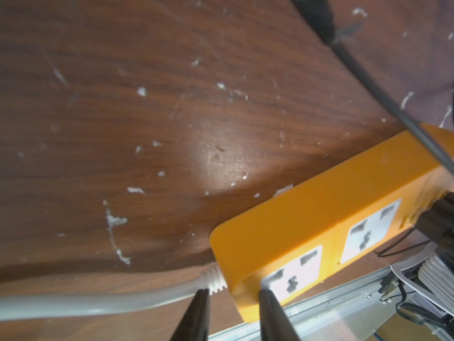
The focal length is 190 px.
Relative to the jaws and in their own frame, the orange-yellow power strip at (301,236) is 3.1 centimeters right, 2.7 centimeters up and 0.4 centimeters forward.
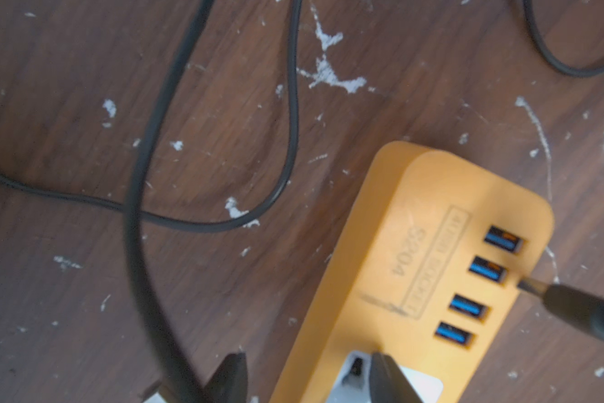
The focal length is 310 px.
Relative to the jaws and in their own frame, the orange-yellow power strip at (446,234) is 4.3 centimeters right, 3.1 centimeters up and 1.3 centimeters forward.
